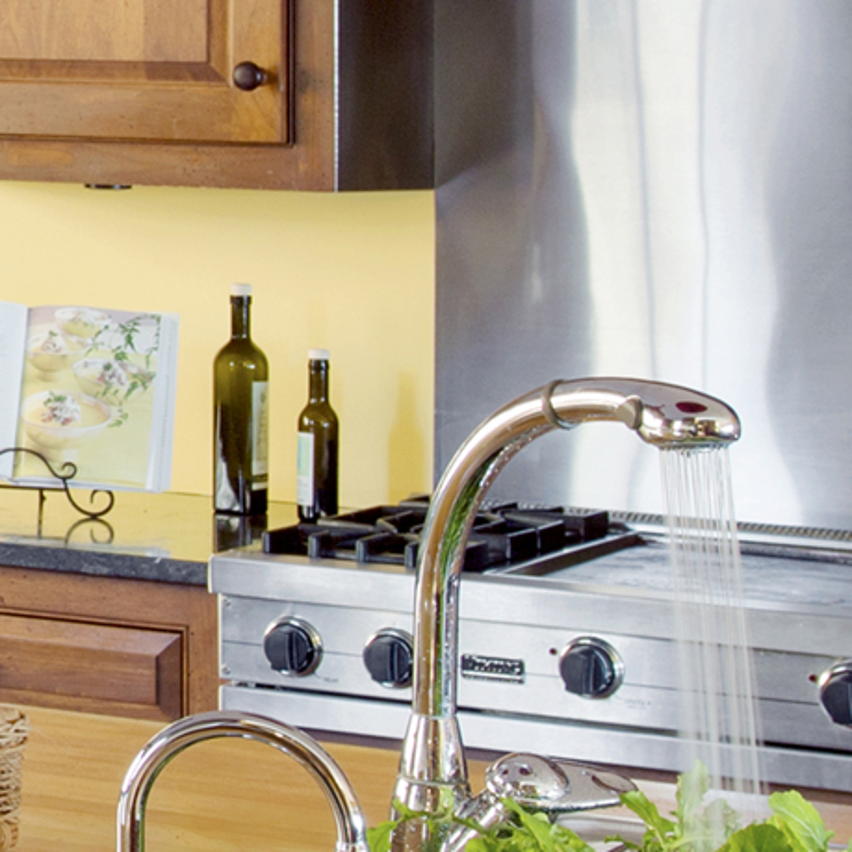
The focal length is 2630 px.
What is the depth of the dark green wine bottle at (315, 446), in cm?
354.7
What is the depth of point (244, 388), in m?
3.623
